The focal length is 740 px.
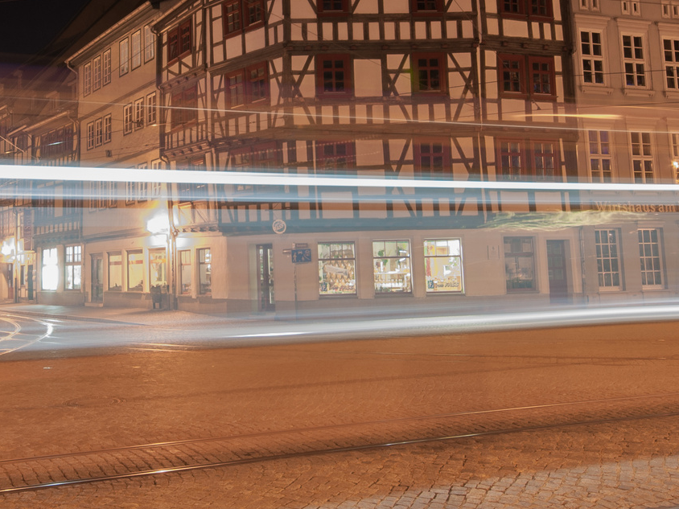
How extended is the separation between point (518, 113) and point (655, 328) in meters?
10.7

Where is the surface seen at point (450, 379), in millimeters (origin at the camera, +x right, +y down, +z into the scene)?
(1548, 1873, 11209)

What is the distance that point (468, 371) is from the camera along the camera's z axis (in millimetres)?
12174

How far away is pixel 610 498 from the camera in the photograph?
5121mm

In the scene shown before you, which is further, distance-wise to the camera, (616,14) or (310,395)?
(616,14)

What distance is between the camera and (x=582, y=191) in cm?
3128

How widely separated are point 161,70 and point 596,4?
18.6 meters

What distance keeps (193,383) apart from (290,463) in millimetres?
5233

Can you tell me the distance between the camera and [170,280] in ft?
107

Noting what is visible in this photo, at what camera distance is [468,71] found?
29321mm

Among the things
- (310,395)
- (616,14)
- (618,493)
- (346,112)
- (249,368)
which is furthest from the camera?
(616,14)

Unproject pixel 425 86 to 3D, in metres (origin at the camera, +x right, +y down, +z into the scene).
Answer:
(2.97, -6.20, 29.02)

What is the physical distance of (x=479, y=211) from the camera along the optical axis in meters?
29.7

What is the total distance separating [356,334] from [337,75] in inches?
457

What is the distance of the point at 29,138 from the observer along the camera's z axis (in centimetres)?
4799

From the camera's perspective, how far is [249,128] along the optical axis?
1139 inches

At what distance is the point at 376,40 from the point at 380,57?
0.64 meters

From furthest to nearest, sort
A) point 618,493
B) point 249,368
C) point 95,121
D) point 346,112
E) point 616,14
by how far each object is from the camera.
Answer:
point 95,121 > point 616,14 > point 346,112 > point 249,368 > point 618,493

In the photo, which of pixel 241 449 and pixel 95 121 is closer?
pixel 241 449

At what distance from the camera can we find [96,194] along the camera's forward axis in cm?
3859

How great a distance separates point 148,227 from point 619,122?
66.2 feet

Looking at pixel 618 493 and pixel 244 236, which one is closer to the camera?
pixel 618 493

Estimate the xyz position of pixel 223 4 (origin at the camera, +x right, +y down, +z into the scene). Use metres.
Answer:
(-4.96, -10.20, 30.70)
